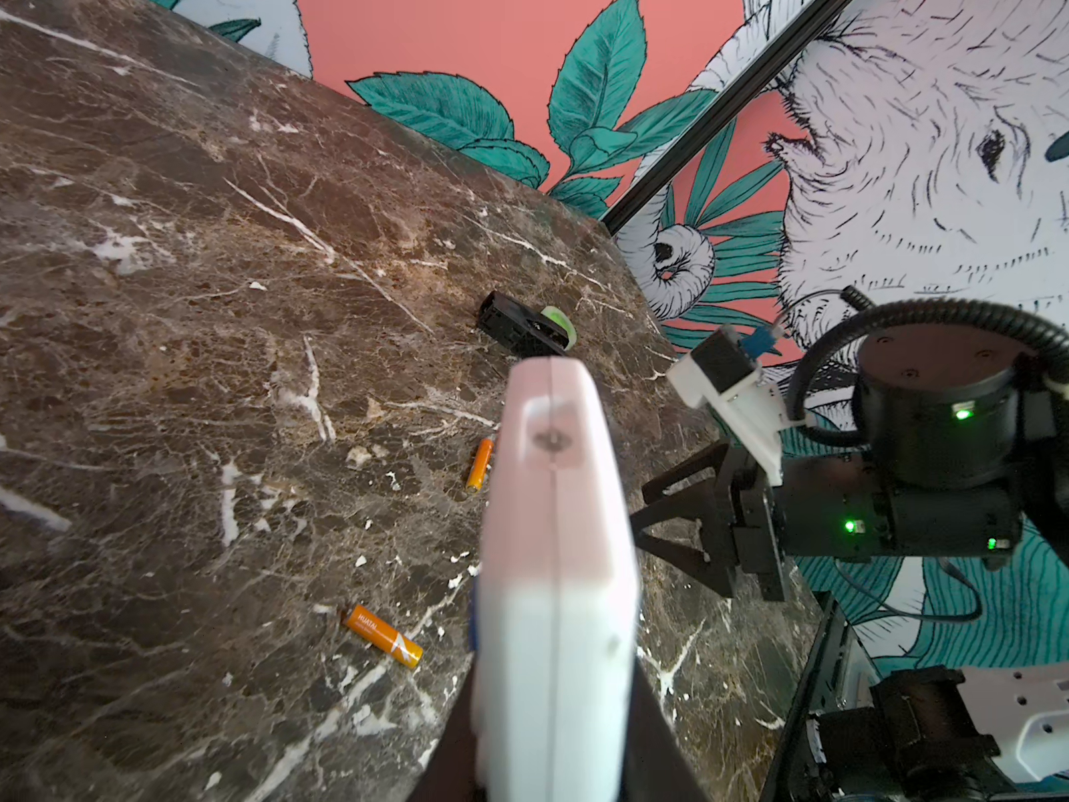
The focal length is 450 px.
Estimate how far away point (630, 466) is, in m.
0.494
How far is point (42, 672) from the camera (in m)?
0.157
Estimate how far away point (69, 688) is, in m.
0.159
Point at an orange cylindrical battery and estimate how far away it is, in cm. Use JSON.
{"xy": [361, 622], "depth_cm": 22.6}
